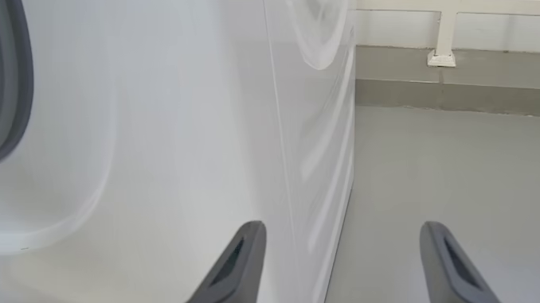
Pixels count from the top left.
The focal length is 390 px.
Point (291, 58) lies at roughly 29 cm from the camera.
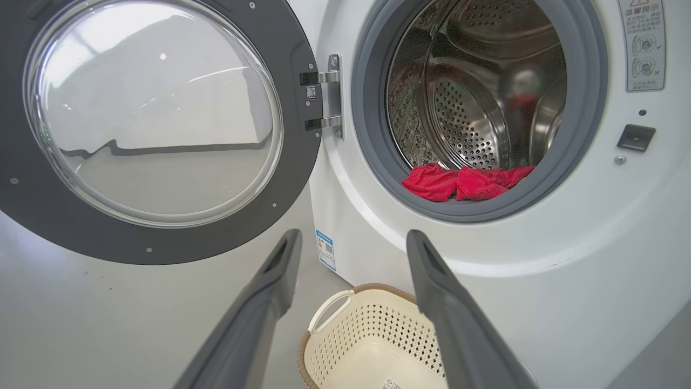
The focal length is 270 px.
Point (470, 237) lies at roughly 39 cm from the camera.
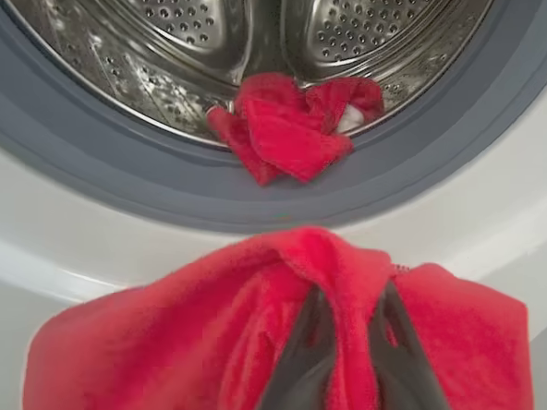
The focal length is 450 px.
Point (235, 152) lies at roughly 31 cm from the camera.
